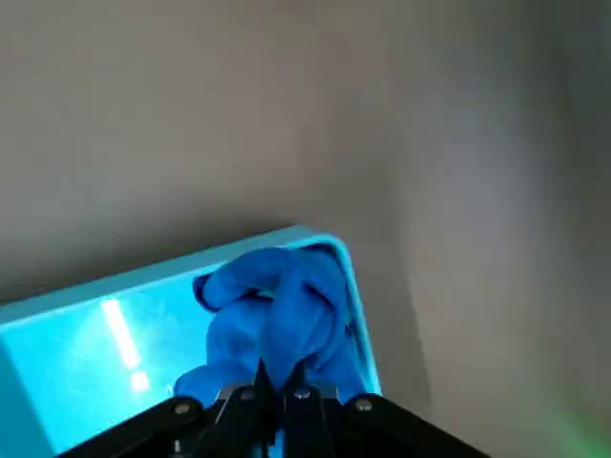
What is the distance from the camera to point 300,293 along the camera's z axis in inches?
5.80

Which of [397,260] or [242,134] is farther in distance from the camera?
[397,260]

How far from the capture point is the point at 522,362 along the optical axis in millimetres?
364

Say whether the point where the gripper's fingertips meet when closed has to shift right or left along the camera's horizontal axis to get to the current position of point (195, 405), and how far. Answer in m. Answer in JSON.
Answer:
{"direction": "left", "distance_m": 0.024}

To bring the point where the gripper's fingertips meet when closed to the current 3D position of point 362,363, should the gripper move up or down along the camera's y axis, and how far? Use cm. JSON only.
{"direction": "down", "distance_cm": 2.8}

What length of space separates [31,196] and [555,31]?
44.8cm

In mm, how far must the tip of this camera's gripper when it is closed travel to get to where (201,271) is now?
84

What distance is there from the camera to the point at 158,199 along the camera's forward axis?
29.5 cm

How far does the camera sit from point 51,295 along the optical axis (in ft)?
0.881

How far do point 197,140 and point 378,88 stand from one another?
15.3 cm

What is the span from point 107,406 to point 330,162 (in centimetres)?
28.1

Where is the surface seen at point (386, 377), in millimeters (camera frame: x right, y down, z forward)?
(75, 139, 348)

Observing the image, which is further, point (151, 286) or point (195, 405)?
point (151, 286)

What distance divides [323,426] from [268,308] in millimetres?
80

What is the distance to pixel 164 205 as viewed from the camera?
0.973 ft

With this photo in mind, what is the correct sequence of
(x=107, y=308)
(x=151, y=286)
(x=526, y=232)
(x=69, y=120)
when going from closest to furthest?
(x=151, y=286), (x=69, y=120), (x=107, y=308), (x=526, y=232)

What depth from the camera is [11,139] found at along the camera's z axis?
27.5 cm

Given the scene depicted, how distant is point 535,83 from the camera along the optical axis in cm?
31.7

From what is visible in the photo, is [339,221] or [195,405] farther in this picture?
[339,221]

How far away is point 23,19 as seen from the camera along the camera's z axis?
26.3 cm

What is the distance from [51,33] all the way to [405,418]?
0.333 metres

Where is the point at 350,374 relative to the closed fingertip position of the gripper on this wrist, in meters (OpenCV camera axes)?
(0.028, 0.008, 0.006)

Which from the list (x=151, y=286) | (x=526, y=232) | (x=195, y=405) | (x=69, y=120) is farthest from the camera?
(x=526, y=232)

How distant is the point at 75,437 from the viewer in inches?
12.29

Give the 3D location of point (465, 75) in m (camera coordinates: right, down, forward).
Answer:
(0.133, -0.130, 0.309)

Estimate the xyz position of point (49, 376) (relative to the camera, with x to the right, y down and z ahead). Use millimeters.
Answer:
(-212, 120, 302)

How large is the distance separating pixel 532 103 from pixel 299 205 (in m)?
0.222
